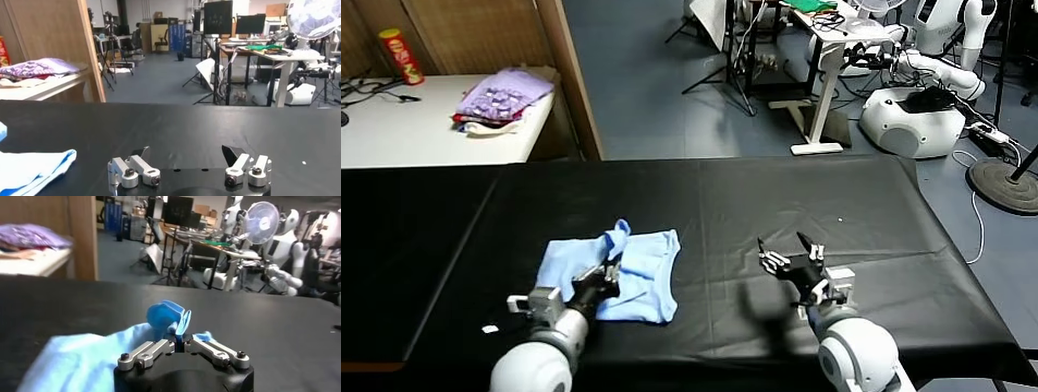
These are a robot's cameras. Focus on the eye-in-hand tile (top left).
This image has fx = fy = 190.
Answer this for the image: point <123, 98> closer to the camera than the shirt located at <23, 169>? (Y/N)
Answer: N
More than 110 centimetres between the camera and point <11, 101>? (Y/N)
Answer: N
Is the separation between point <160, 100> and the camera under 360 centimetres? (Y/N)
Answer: Y
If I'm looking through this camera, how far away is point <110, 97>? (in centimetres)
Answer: The estimated depth of point <110, 97> from the camera is 309.9 centimetres.
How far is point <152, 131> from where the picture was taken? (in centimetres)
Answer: Looking through the camera, point <152, 131> is about 46.5 centimetres away.
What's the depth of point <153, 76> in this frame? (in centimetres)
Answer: Seen from the camera, point <153, 76> lies at a depth of 416.5 centimetres.
